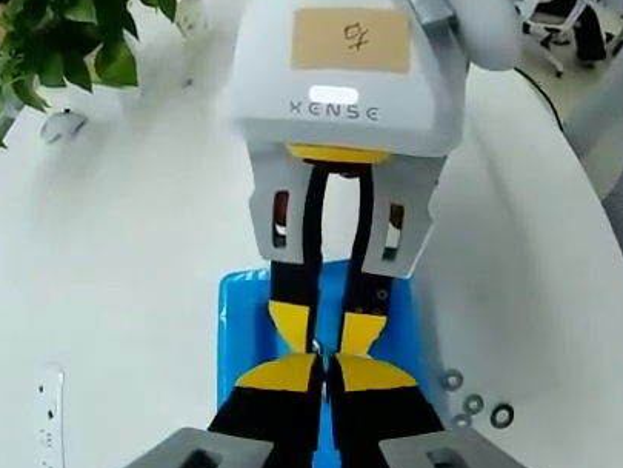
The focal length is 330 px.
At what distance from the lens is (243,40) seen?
6.5 cm

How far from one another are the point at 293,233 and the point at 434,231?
155 millimetres

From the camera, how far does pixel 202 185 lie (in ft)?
1.073

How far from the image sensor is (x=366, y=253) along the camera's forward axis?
0.147 metres

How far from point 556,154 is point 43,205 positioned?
688 mm

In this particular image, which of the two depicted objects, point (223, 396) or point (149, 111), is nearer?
point (223, 396)

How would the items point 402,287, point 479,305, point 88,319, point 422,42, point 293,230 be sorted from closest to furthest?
point 422,42, point 293,230, point 402,287, point 479,305, point 88,319

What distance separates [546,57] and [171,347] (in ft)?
7.097

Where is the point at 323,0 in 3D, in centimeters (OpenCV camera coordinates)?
(0.2, -5.1, 5.9)

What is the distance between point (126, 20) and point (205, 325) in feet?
1.275

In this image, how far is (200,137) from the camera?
36.5cm

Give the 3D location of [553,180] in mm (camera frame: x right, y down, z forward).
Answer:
(242, -48, 257)

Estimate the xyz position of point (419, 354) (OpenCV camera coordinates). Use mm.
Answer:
(63, 73, 178)

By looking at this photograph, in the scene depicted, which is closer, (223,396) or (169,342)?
(223,396)

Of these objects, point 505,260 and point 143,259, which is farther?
point 143,259

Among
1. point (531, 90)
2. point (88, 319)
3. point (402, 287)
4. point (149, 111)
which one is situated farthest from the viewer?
point (149, 111)

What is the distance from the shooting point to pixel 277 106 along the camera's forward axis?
0.065 metres

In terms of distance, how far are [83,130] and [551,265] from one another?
0.680m

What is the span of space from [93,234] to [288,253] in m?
0.303

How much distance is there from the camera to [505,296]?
22.0cm

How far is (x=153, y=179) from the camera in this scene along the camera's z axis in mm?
347

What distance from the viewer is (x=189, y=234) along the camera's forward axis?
11.78 inches

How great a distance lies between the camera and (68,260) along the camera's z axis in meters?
0.313
